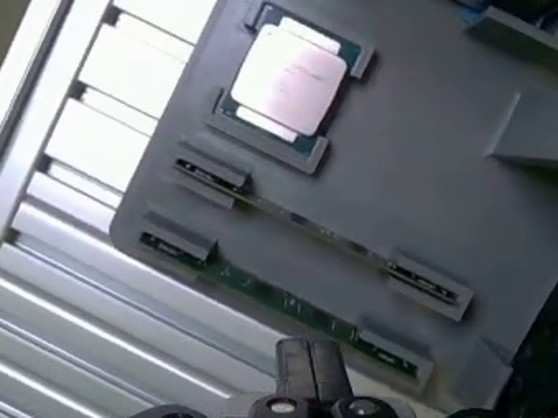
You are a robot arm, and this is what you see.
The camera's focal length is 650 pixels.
[request] teleop here, will the processor chip near (288, 78) fit between the pads at 10 cm open?
[reply] yes
[request] Find the depth of the processor chip near (288, 78). Measure in cm. Tell me briefly.
[reply] Around 28.5 cm.
